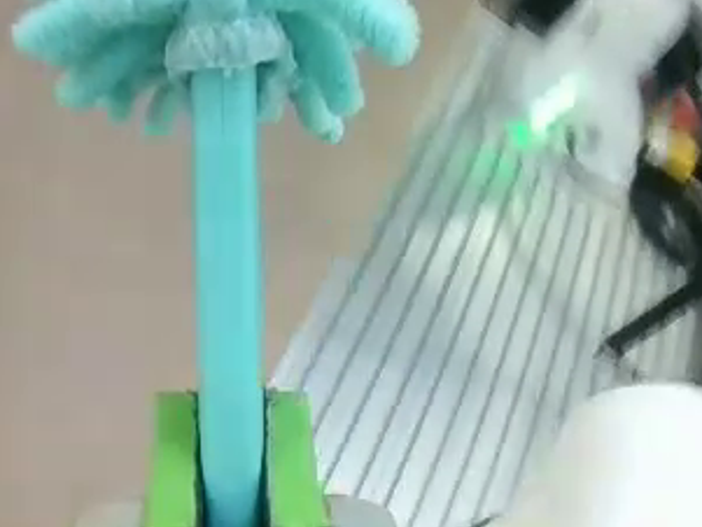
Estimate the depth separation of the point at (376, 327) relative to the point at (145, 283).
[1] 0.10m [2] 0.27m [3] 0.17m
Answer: 2
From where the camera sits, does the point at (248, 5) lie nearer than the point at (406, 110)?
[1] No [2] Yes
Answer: 2
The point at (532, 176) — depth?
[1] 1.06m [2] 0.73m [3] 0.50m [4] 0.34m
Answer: 1
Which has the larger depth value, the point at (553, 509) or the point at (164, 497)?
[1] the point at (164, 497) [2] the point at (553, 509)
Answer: 2
